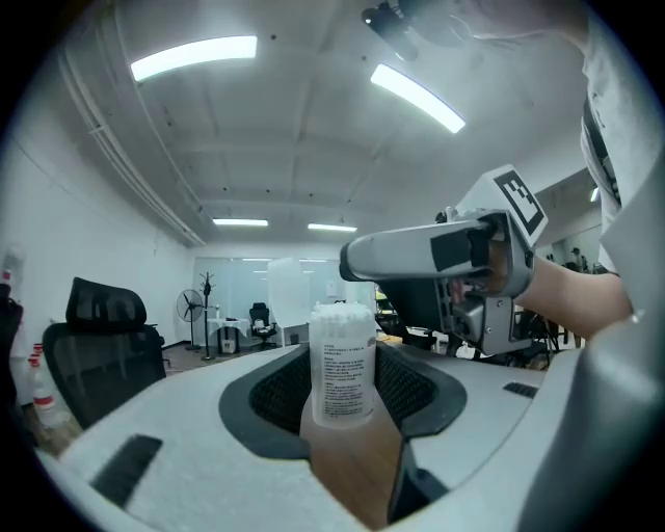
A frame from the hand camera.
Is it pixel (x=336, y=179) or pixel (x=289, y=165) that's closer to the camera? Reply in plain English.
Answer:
Of the two, pixel (x=336, y=179) and pixel (x=289, y=165), the one nearest the camera is pixel (x=289, y=165).
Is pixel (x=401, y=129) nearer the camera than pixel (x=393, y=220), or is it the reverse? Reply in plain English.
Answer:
From the camera's viewpoint, the closer of pixel (x=401, y=129) and pixel (x=393, y=220) is pixel (x=401, y=129).
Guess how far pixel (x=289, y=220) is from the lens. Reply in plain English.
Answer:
The z-distance from the camera to pixel (x=289, y=220) is 4.57m.
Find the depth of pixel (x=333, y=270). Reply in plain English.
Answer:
The depth of pixel (x=333, y=270) is 4.72m.
